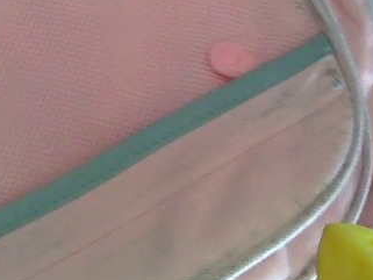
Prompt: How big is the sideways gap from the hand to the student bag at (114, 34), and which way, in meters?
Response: left: 0.012 m

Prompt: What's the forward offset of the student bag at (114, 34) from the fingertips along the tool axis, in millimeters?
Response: 113 mm

